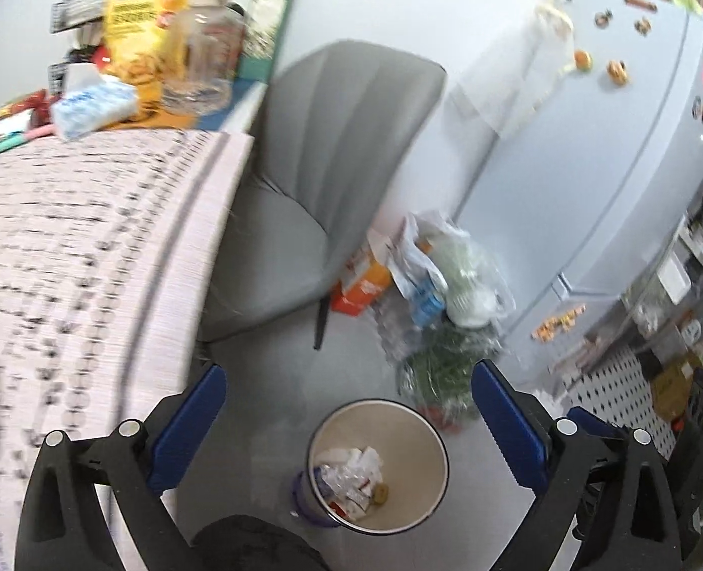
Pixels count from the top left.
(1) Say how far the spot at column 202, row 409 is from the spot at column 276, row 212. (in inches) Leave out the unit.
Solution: 28.0
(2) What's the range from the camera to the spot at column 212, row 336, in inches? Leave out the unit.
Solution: 20.7
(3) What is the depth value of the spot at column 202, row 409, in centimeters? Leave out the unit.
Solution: 8.7
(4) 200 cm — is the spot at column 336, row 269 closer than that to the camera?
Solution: yes
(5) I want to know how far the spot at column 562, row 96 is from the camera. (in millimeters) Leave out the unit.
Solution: 572
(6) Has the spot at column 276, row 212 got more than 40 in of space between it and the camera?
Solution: no
